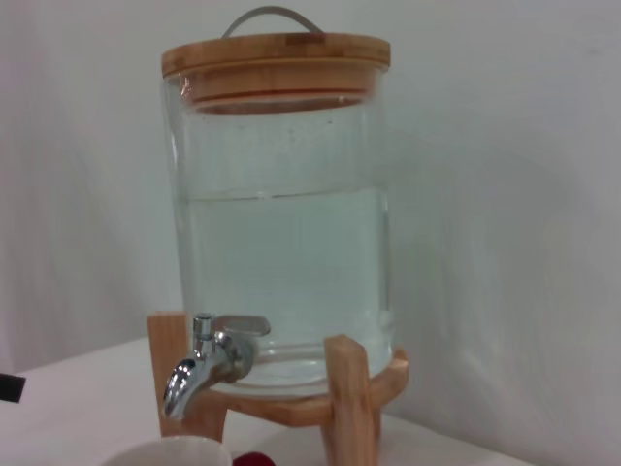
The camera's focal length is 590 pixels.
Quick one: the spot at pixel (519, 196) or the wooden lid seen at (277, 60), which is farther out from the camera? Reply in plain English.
Farther: the spot at pixel (519, 196)

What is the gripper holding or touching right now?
The gripper does not appear to be holding or touching anything.

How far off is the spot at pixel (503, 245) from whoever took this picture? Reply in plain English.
I'd estimate 0.477 m.

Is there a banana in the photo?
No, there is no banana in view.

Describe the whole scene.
A clear glass drink dispenser, partly filled with a clear liquid, sits on a wooden stand against a plain pale wall. It has a round wooden top with a curved handle and a shiny metal tap near its base. Part of a white rounded object and a small dark red object show at the bottom edge, and a small black shape shows at the left edge.

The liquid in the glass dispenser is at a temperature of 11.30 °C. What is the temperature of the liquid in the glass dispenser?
11.30 °C

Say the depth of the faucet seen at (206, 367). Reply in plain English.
Estimated at 0.349 m.

